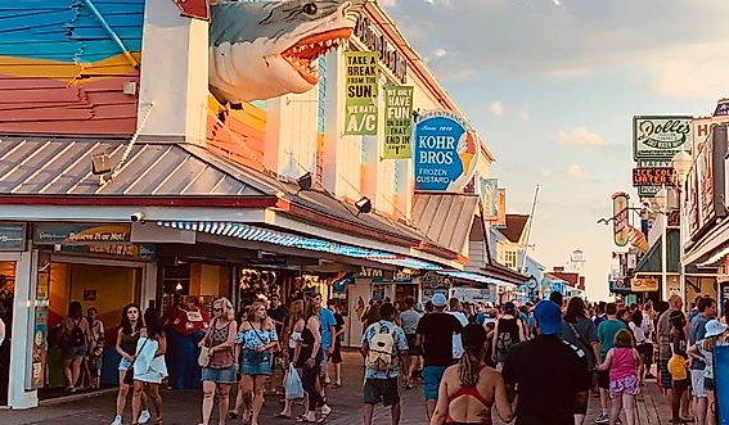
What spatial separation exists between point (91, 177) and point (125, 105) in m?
2.25

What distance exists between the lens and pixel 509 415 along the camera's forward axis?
672cm

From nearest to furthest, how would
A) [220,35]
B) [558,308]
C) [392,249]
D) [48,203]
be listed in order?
1. [558,308]
2. [48,203]
3. [220,35]
4. [392,249]

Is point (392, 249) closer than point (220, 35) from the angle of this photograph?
No

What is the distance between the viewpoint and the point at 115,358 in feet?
63.7

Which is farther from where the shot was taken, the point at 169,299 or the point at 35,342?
the point at 169,299

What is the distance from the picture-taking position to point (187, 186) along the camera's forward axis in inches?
574

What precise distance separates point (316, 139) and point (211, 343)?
11.9 metres

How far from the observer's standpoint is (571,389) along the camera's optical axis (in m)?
6.66

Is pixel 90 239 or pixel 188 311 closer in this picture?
pixel 90 239

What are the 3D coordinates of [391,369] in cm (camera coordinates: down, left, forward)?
(189, -34, 1369)

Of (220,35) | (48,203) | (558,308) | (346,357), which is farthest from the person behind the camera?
(346,357)

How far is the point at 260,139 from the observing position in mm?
20841

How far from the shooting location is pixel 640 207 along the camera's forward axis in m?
78.7

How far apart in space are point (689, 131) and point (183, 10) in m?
38.5

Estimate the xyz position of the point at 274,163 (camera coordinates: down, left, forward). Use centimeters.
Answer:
(-94, 170, 2148)

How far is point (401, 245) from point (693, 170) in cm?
1351

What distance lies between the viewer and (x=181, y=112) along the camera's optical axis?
16.8 m

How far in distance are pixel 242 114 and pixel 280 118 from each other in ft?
7.13

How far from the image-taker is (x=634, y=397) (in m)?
14.1

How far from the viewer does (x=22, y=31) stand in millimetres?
17558

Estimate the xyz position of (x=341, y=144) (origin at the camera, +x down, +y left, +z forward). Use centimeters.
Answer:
(-168, 55, 2748)

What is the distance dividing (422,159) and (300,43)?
19.1m
